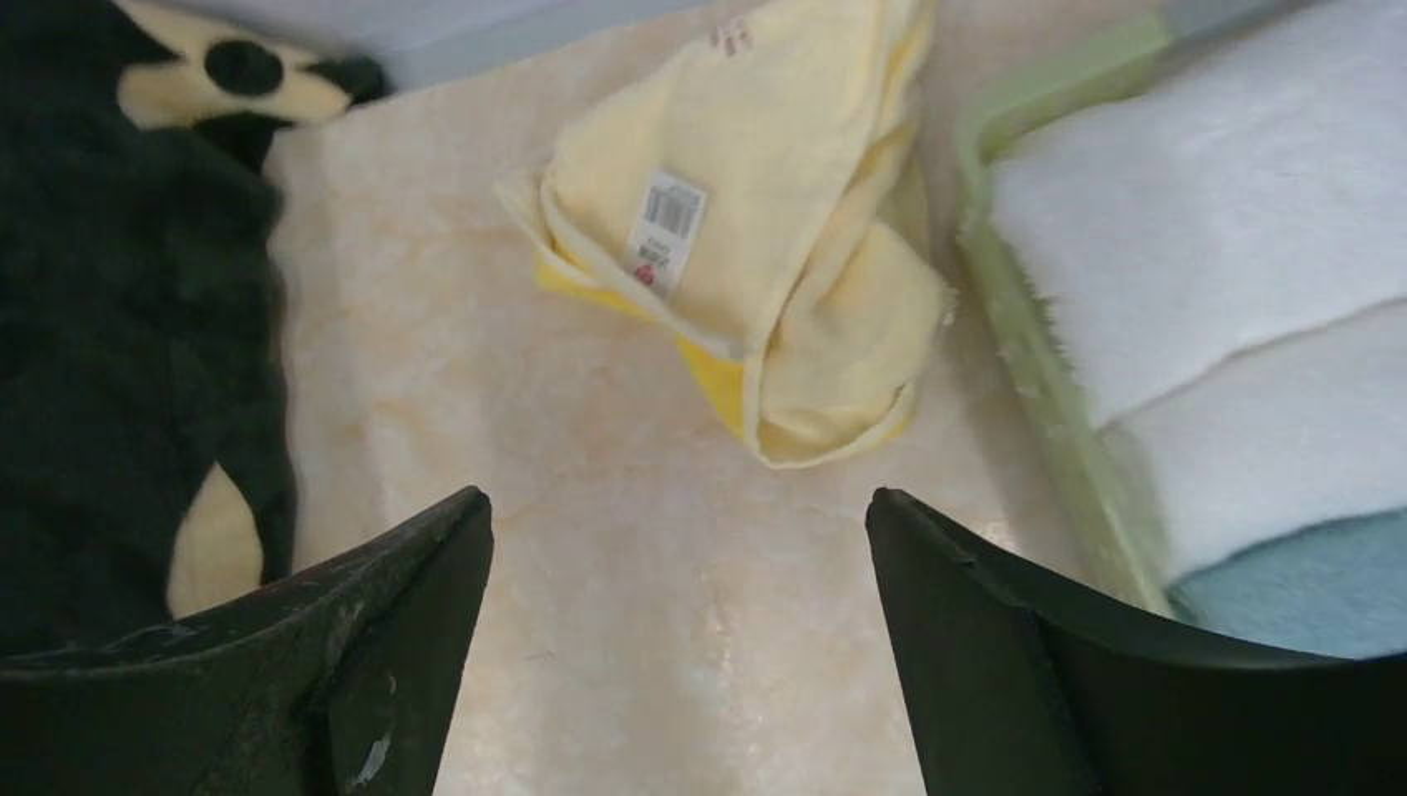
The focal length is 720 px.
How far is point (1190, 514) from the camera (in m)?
0.199
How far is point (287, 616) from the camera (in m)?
0.081
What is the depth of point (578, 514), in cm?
31.0
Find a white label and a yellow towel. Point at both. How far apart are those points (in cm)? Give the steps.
White label: at (671, 214), depth: about 27.1 cm
Yellow towel: at (720, 211), depth: about 26.5 cm
Difference across the image: about 1.9 cm
Depth difference = 27.1 - 26.5 = 0.6 cm
Distance = sqrt(difference across the image^2 + depth difference^2) = sqrt(1.9^2 + 0.6^2) = 2.0 cm
